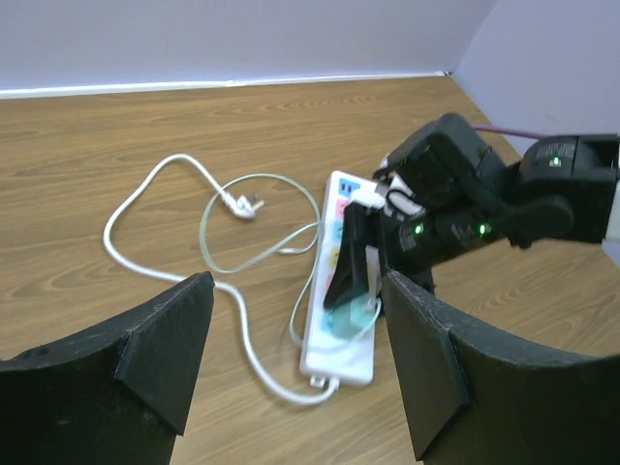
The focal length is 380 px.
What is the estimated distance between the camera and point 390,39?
761mm

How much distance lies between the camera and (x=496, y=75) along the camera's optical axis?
83.1cm

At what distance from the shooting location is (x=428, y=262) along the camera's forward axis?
1.222ft

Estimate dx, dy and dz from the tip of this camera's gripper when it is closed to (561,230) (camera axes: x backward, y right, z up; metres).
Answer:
(-0.120, 0.184, 0.022)

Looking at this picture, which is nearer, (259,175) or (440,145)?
(440,145)

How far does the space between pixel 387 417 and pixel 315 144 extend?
1.396ft

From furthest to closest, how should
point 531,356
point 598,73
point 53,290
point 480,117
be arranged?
point 480,117 → point 598,73 → point 53,290 → point 531,356

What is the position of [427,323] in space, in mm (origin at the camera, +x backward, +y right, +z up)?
(-97, 29, -22)

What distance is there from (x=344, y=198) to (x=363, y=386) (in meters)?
0.247

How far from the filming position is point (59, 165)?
0.490 metres

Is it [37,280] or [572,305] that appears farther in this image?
[572,305]

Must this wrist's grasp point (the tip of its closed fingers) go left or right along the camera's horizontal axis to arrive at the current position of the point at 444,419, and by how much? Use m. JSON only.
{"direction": "right", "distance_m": 0.036}

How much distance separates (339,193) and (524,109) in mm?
529

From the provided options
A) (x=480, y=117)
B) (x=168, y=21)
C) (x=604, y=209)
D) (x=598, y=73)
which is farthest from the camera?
(x=480, y=117)

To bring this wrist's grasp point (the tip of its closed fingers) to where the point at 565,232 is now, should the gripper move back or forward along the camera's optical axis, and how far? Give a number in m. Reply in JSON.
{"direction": "forward", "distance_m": 0.120}

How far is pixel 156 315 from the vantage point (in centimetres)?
9.9

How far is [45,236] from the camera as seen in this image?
1.417 feet

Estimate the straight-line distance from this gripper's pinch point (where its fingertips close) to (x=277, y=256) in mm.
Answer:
352

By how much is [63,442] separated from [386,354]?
1.424ft

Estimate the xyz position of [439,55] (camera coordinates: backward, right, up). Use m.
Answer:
(-0.862, 0.290, 0.418)

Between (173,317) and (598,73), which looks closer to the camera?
(173,317)

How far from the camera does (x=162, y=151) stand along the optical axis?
1.788ft

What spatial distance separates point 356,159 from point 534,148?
14.48 inches

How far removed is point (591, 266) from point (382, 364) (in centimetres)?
46.0

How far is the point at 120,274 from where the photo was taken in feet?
1.414

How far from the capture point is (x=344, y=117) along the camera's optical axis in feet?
2.300

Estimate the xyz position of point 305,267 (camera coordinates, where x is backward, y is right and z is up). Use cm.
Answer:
(-50.1, -0.9, -3.9)
